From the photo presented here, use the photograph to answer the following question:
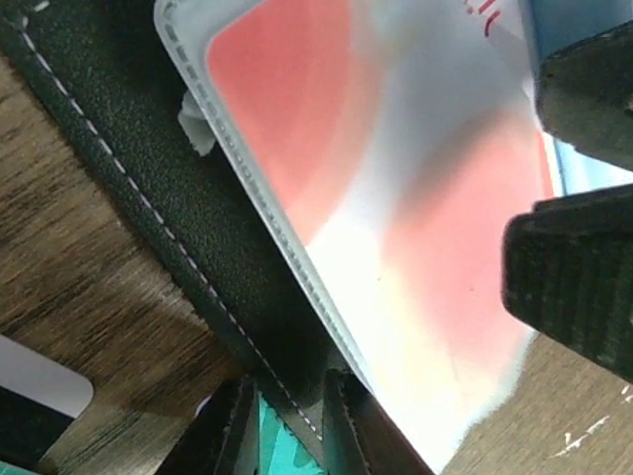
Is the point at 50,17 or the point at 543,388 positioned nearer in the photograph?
the point at 50,17

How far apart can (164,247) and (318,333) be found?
0.035 meters

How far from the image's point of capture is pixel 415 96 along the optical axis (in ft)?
0.254

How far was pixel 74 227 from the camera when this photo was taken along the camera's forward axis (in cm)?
7.2

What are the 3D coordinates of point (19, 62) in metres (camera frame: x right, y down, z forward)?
(-0.034, -0.020, 0.061)

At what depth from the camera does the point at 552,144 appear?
0.105 meters

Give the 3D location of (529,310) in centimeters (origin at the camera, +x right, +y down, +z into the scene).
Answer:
(2.6, 0.9, 7.0)

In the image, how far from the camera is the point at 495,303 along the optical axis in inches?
4.11

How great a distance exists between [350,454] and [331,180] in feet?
0.112

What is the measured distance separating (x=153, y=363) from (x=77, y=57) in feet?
0.153

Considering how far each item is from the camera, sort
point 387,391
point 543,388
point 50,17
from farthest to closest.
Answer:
point 543,388 → point 387,391 → point 50,17

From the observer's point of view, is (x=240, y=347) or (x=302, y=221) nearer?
(x=302, y=221)

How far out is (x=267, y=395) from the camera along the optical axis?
3.95 inches

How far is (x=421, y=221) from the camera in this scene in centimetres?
8.5

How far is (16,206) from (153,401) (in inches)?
1.52

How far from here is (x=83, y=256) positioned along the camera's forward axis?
0.074m

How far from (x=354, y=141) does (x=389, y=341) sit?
0.113 feet

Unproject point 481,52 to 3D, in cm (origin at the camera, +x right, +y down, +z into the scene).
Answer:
(2.5, -2.8, 8.5)

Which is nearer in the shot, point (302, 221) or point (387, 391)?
point (302, 221)

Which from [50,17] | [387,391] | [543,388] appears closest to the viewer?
[50,17]

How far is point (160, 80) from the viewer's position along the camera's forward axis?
70 mm

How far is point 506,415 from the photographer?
15.3 cm

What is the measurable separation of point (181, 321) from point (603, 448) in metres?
0.173
